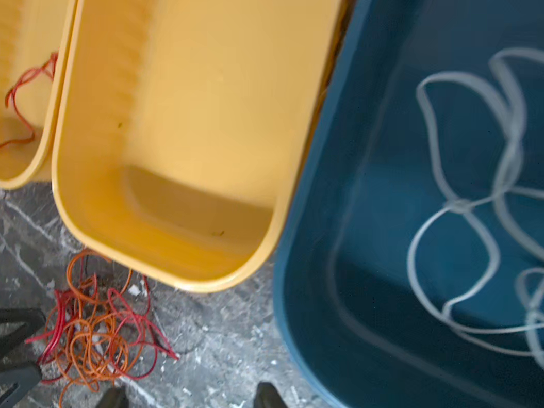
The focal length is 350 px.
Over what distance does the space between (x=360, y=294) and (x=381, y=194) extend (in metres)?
0.053

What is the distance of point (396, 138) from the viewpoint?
207mm

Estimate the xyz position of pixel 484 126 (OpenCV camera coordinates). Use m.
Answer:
(0.099, -0.035, 0.198)

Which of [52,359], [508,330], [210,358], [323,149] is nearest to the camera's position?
[323,149]

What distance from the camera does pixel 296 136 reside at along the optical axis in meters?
0.159

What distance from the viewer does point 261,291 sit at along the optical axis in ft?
0.761

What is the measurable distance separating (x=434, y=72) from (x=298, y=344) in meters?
0.146

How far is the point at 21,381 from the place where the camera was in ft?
0.687

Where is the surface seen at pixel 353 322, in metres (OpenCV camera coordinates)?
(0.043, 0.062, 0.209)

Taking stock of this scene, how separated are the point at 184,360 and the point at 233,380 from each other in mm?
40

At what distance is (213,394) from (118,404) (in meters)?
0.182

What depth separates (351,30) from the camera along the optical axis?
15.3 centimetres

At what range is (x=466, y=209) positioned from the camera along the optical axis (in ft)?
0.652

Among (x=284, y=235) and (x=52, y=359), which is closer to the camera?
(x=284, y=235)

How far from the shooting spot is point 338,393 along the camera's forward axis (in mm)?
155

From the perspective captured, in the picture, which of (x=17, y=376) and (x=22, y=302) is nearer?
(x=17, y=376)

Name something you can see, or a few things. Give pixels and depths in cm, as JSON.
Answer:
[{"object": "dark blue plastic tray", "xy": [300, 274], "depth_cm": 17.9}]

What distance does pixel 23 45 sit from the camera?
0.301 m
